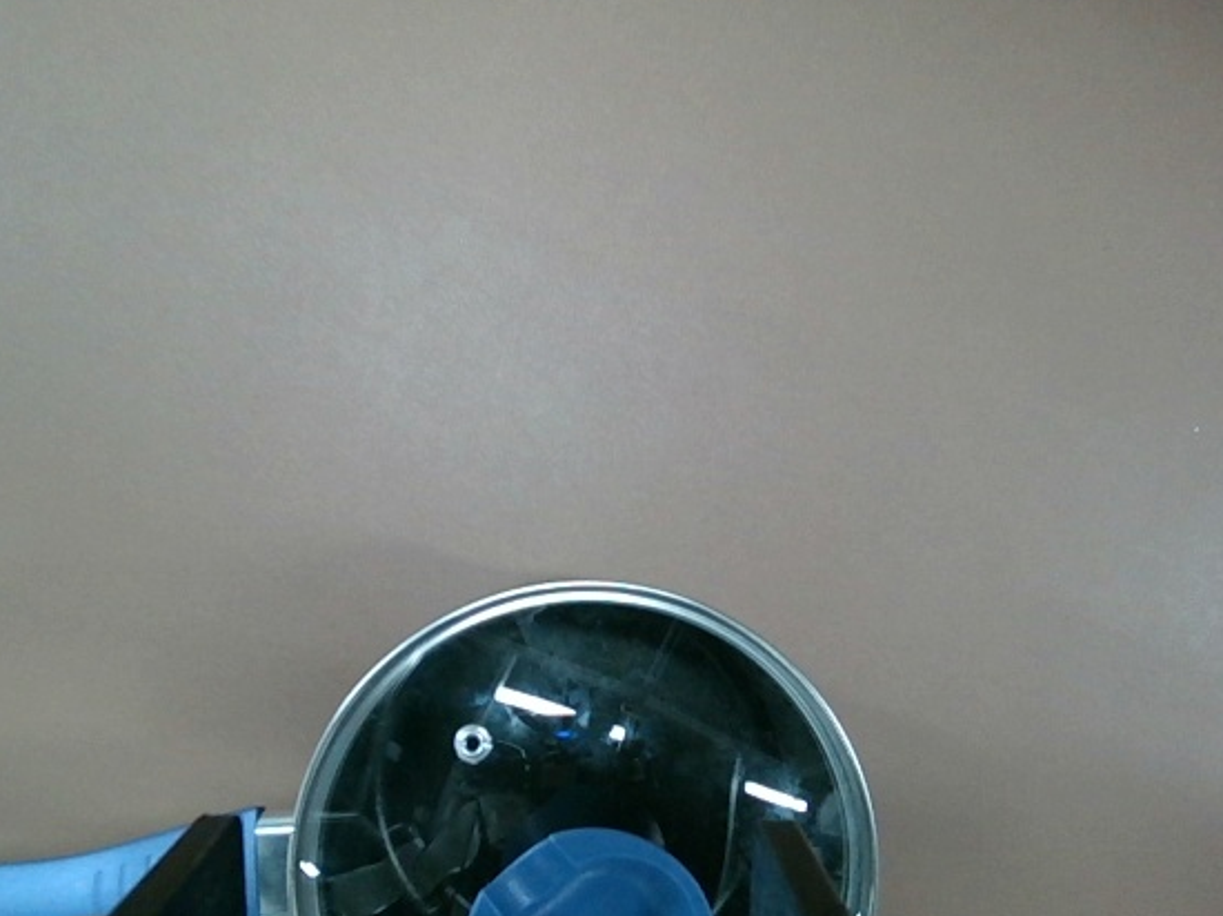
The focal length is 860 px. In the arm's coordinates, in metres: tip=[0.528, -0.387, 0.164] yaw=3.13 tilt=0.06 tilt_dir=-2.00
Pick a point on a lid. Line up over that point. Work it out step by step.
Lid: pixel (572, 705)
Where the gripper would land: (514, 706)
Error right in the picture ≈ 0.018 m
Error up in the picture ≈ -0.001 m
Picture right, in the arm's axes = (cos(yaw), sin(yaw)) = (cos(3.13), sin(3.13)) = (-1.000, 0.012)
Picture up, in the arm's axes = (-sin(yaw), cos(yaw)) = (-0.012, -1.000)
Move = error right * picture right + error up * picture up = 0.018 * (-1.000, 0.012) + (-0.001) * (-0.012, -1.000) = (-0.018, 0.001) m
New position = tip + move = (0.528, -0.387) + (-0.018, 0.001) = (0.510, -0.386) m
Distance to move = sqrt((-0.018)^2 + 0.001^2) = 0.018 m
Lined up before the move (within 0.02 m)? 0.018 < 0.02, so yes
